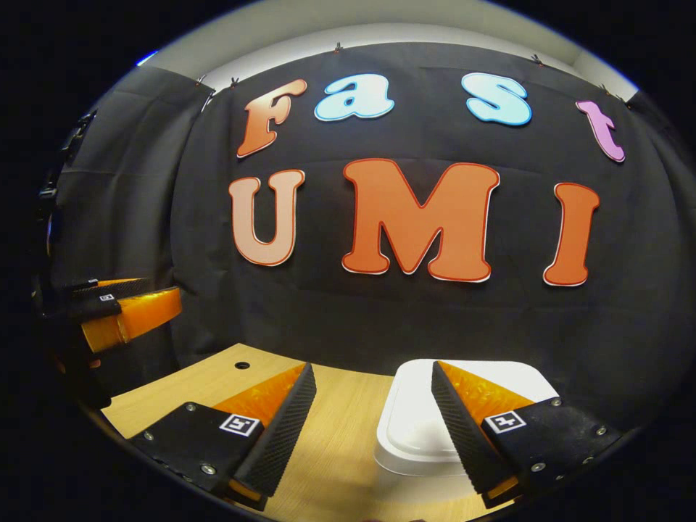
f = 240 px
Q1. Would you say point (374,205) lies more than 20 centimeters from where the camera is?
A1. yes

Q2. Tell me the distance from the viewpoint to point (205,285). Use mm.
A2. 713 millimeters

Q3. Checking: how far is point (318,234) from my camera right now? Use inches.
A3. 22.6 inches

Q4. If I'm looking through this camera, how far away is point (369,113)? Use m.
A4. 0.468 meters

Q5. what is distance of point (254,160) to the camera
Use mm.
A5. 603 millimeters

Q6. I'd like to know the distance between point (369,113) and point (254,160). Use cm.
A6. 36.8 centimeters

